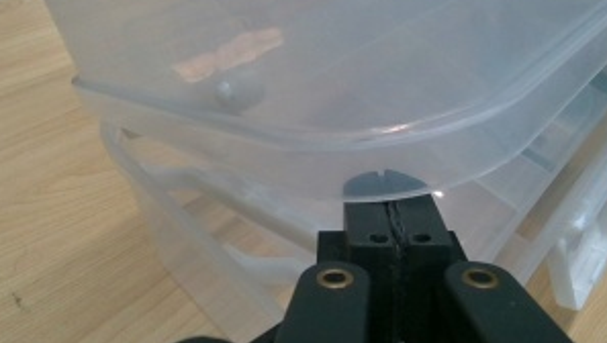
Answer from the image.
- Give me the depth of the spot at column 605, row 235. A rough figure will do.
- Around 9 inches.
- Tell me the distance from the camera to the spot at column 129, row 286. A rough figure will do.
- Around 10 inches.
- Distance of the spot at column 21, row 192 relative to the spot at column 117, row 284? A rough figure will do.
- Around 4 inches.
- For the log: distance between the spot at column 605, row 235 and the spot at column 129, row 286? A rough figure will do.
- Around 11 inches.
